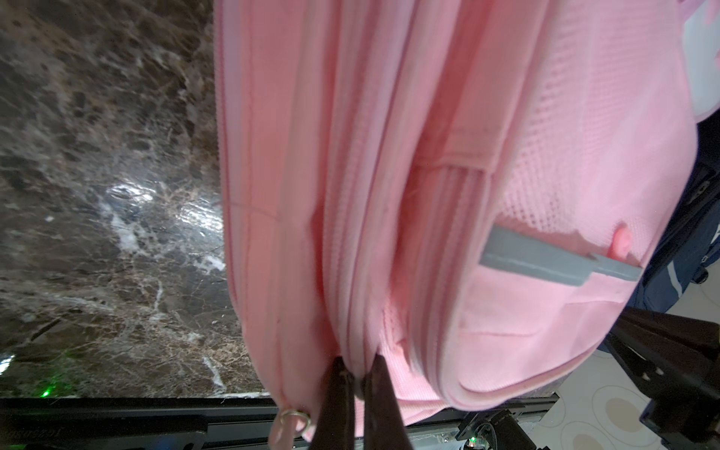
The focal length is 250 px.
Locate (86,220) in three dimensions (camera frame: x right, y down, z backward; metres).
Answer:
(-0.131, -0.002, -0.121)

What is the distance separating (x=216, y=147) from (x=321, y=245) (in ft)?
0.284

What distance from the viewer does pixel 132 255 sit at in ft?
0.441

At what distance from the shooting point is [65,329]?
0.138m

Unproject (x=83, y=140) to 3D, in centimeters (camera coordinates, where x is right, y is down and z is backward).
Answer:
(-11.9, -3.4, -10.8)

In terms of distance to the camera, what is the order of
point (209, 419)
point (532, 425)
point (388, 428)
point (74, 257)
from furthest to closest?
point (532, 425) → point (209, 419) → point (74, 257) → point (388, 428)

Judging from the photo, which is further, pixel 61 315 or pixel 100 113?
pixel 61 315

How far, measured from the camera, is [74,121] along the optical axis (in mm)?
105

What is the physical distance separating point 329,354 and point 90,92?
13.8 centimetres

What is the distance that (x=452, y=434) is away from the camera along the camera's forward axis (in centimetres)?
42.6

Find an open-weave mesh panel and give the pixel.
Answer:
(584, 155)

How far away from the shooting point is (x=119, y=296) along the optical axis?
0.462 feet

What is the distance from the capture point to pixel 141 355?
0.161 meters

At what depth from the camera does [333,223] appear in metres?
0.076

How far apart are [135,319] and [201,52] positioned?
14.5cm

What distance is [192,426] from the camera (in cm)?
18.7

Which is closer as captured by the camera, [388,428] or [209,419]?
[388,428]

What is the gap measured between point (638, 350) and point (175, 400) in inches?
12.94
